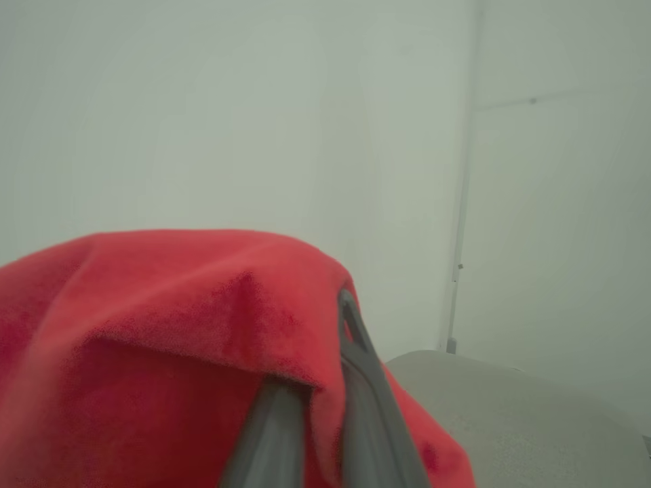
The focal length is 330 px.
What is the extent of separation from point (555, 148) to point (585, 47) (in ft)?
0.711

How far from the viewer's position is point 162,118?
442mm

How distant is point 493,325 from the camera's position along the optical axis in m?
0.955

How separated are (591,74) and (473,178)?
0.330 metres

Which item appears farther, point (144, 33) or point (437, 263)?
point (437, 263)

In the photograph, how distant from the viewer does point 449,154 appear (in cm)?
94.4

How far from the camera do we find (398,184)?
2.727 feet

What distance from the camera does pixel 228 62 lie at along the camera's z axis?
0.487 metres

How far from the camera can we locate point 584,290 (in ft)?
2.567

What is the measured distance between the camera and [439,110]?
88.4 cm

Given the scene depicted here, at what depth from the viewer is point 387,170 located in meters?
0.794

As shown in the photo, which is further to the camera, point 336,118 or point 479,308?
point 479,308

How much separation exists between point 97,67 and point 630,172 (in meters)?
0.967

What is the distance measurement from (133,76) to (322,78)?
306 mm

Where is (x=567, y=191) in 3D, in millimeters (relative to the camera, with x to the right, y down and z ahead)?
(569, -123, 801)

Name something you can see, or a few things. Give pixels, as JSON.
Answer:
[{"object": "seat", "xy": [509, 413]}, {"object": "red garment", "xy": [156, 325]}]

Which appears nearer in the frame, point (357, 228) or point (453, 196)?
point (357, 228)

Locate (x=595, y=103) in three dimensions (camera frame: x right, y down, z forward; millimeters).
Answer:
(599, -312, 762)
